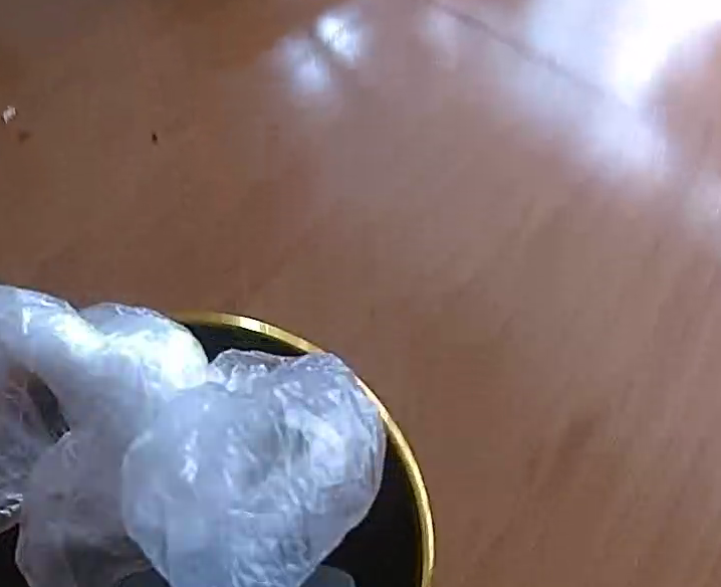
**Please tell me the depth of the spot at pixel (212,545) as seen from the camera. Give it in inches. Round it. Just the number.**
3

**How far away does the spot at pixel (365,191) sit from the point where this was shot, in inches? Round it. Just the number.**
28

**how far apart the spot at pixel (153,104) and the spot at pixel (272,50)
Give it in inches. Round it. Just the number.**
7

**Out of the spot at pixel (221,504) and the spot at pixel (233,233), which is closer in?**
spot at pixel (221,504)

**The spot at pixel (233,233) is how far from the spot at pixel (212,545), in inches? Round it. Just the number.**
24

**the depth at the spot at pixel (153,104), in inches? Round it. Just the number.**
30

**Tell me the distance between the camera and the spot at pixel (49,58). Give it in inches. Round it. Just the number.**
32

**Report the point-to-point distance between the spot at pixel (49,58) and the spot at pixel (365,191). Give it in inches. Round it. Just the number.**
21

